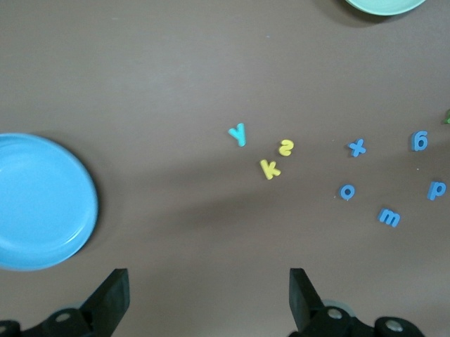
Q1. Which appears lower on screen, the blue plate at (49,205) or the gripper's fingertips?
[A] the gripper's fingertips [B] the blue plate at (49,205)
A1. [A] the gripper's fingertips

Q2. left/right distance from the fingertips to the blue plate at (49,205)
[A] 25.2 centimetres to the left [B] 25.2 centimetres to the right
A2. [A] 25.2 centimetres to the left

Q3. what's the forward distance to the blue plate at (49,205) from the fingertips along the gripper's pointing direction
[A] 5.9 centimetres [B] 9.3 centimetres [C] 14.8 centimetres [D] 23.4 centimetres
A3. [D] 23.4 centimetres

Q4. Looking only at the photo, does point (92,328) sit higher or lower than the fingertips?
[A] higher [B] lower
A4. [B] lower

